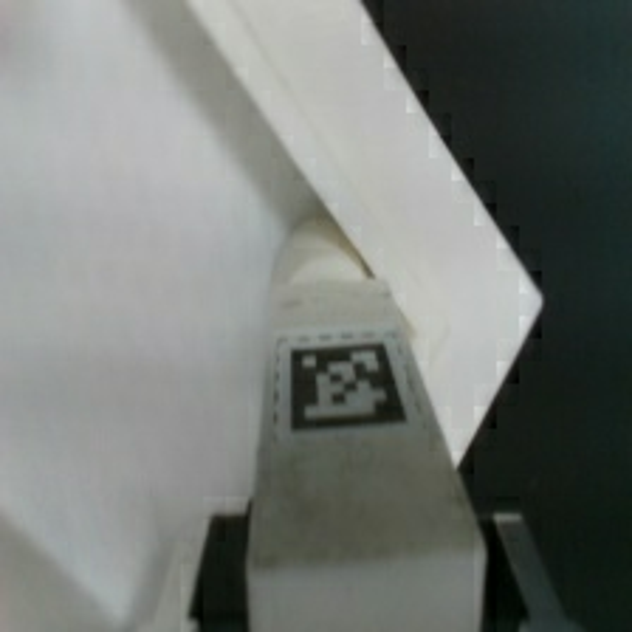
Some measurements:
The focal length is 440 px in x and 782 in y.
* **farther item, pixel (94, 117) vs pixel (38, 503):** Pixel (38, 503)
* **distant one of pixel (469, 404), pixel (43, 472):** Pixel (43, 472)
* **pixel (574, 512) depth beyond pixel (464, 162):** 0.03 metres
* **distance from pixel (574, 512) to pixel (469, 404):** 0.08 metres
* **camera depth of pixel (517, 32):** 0.14 metres
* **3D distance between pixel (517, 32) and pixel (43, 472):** 0.18 metres
